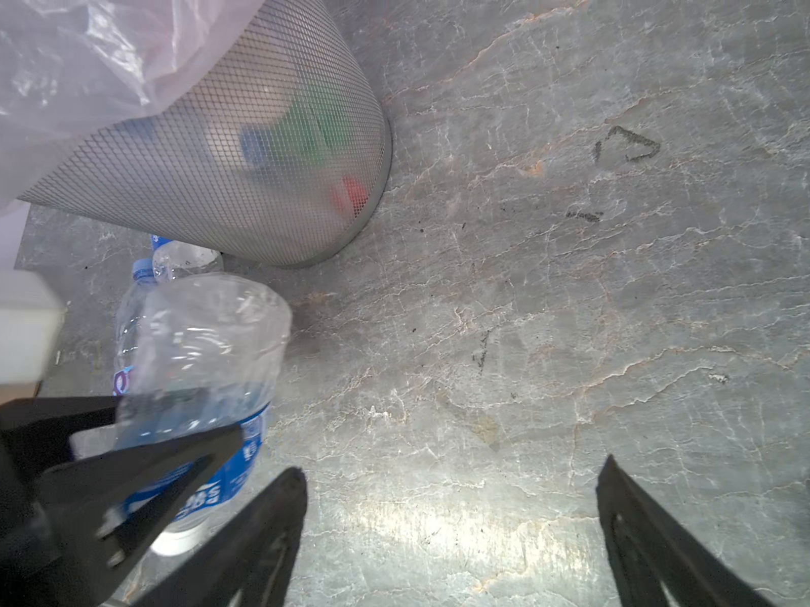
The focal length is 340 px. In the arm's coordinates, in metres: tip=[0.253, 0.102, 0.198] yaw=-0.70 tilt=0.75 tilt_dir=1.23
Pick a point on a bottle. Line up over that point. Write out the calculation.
Bottle: pixel (204, 382)
Spot straight below the gripper: (520, 414)
Error right in the image ≈ -0.157 m
Error up in the image ≈ 0.025 m
Image right, in the arm's axes = (cos(yaw), sin(yaw)) = (cos(-0.70), sin(-0.70)) = (0.765, -0.644)
Image up, in the arm's axes = (-sin(yaw), cos(yaw)) = (0.644, 0.765)
Move = error right × image right + error up × image up = -0.157 × (0.765, -0.644) + 0.025 × (0.644, 0.765) = (-0.104, 0.120) m
New position = tip + move = (0.253, 0.102) + (-0.104, 0.120) = (0.149, 0.222) m
Distance to move = √((-0.104)² + 0.120²) = 0.159 m
Lined up before moving (within 0.02 m)? 0.159 ≥ 0.02, so no
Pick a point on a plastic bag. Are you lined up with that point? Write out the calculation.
Plastic bag: pixel (66, 66)
Spot straight below the gripper: (520, 414)
Error right in the image ≈ -0.125 m
Error up in the image ≈ 0.126 m
Image right, in the arm's axes = (cos(yaw), sin(yaw)) = (cos(-0.70), sin(-0.70)) = (0.765, -0.644)
Image up, in the arm's axes = (-sin(yaw), cos(yaw)) = (0.644, 0.765)
Move = error right × image right + error up × image up = -0.125 × (0.765, -0.644) + 0.126 × (0.644, 0.765) = (-0.014, 0.177) m
New position = tip + move = (0.253, 0.102) + (-0.014, 0.177) = (0.239, 0.279) m
Distance to move = √((-0.014)² + 0.177²) = 0.178 m
Lined up (within 0.02 m)? 0.178 ≥ 0.02, so no
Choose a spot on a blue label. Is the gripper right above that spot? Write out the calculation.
Blue label: pixel (221, 487)
Spot straight below the gripper: (520, 414)
Error right in the image ≈ -0.172 m
Error up in the image ≈ -0.035 m
Image right, in the arm's axes = (cos(yaw), sin(yaw)) = (cos(-0.70), sin(-0.70)) = (0.765, -0.644)
Image up, in the arm's axes = (-sin(yaw), cos(yaw)) = (0.644, 0.765)
Move = error right × image right + error up × image up = -0.172 × (0.765, -0.644) + (-0.035) × (0.644, 0.765) = (-0.154, 0.084) m
New position = tip + move = (0.253, 0.102) + (-0.154, 0.084) = (0.099, 0.186) m
Distance to move = √((-0.154)² + 0.084²) = 0.175 m
Lined up (within 0.02 m)? 0.175 ≥ 0.02, so no
